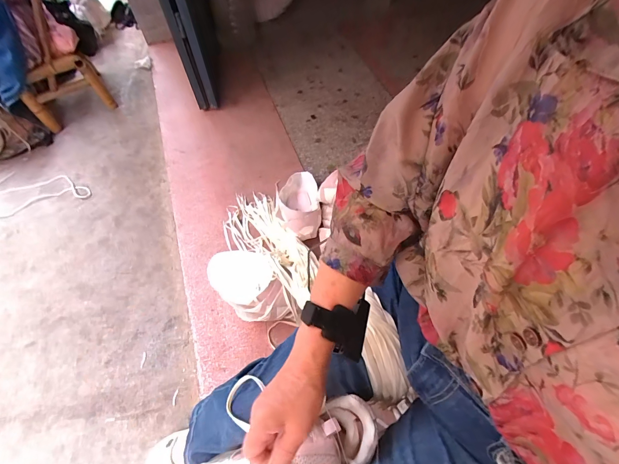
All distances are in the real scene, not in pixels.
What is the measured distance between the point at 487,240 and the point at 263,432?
0.26 m

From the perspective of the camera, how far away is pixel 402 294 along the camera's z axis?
396mm

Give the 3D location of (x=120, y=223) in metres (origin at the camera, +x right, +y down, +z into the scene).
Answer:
(-0.692, -0.030, 1.082)

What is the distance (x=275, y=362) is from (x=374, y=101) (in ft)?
4.33

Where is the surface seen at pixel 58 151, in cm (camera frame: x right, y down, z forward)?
(-109.8, -35.4, 129.7)

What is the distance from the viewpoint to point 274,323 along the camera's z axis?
2.806ft

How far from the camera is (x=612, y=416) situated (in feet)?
0.49

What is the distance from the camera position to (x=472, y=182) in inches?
8.06

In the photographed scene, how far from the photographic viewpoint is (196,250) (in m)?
0.99

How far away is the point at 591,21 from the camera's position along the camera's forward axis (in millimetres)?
137

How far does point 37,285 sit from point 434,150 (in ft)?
4.15

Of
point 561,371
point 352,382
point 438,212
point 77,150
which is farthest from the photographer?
point 77,150

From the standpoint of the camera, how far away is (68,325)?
0.91m

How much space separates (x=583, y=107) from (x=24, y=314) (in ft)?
4.38

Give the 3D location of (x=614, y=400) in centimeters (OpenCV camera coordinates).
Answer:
(15.1, 8.4, 14.7)

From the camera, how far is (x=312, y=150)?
1.25 meters

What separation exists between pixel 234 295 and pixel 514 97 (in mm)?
790

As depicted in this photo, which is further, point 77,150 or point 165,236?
point 77,150

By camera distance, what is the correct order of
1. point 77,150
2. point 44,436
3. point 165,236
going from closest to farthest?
1. point 44,436
2. point 165,236
3. point 77,150

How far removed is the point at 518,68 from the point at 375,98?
1.38m

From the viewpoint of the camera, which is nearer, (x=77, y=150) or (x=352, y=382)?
(x=352, y=382)

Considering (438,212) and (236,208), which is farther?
(236,208)

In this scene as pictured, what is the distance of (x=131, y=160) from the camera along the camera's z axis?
1.24 m
